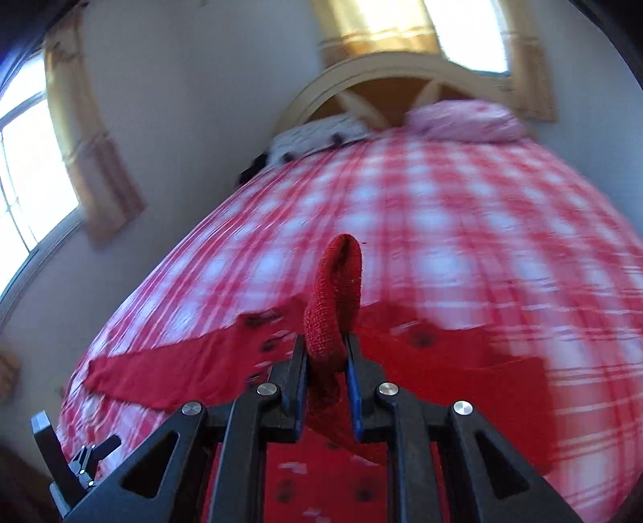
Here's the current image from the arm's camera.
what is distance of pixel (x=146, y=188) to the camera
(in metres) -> 1.217 metres
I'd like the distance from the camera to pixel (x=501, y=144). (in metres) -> 0.814 metres
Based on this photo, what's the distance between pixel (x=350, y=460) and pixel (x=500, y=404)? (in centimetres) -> 17.1 centimetres
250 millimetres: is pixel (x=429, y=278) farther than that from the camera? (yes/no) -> yes
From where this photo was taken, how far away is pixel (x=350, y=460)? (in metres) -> 0.203 metres
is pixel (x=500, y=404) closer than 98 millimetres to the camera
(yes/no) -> no
